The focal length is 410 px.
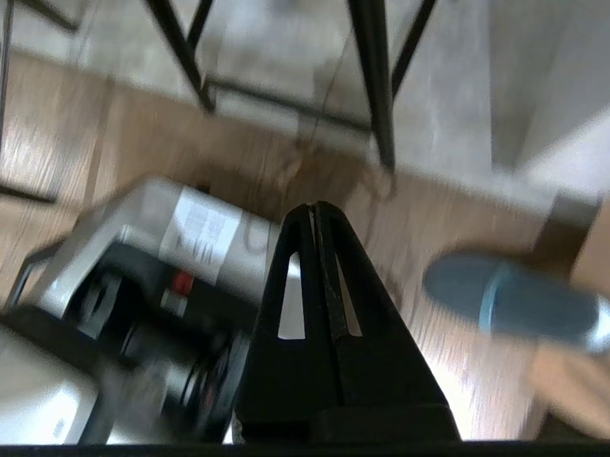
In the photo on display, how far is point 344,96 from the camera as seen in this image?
0.825 metres

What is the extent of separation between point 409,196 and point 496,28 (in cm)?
35.4

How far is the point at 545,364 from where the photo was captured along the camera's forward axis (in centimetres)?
57.8

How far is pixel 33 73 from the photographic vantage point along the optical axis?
96.3 centimetres

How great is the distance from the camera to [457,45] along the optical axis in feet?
2.627

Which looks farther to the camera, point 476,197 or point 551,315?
point 476,197

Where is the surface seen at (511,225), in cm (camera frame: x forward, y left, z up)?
(75.4, -36.7, 0.5)

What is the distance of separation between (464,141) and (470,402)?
1.536 ft

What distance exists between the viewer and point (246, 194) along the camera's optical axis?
0.842 metres

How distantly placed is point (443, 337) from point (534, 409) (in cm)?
18.5

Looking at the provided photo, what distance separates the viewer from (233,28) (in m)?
0.881

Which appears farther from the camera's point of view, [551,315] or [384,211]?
[384,211]

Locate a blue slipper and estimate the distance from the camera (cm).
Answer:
(519, 304), 60.1 cm

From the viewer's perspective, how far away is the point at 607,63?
1.424 ft

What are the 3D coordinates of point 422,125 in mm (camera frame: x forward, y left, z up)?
(796, -221, 195)

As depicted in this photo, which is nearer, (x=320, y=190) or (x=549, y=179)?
(x=549, y=179)

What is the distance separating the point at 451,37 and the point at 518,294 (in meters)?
0.501

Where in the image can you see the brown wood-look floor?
(141, 158)

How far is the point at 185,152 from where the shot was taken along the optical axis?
2.872ft
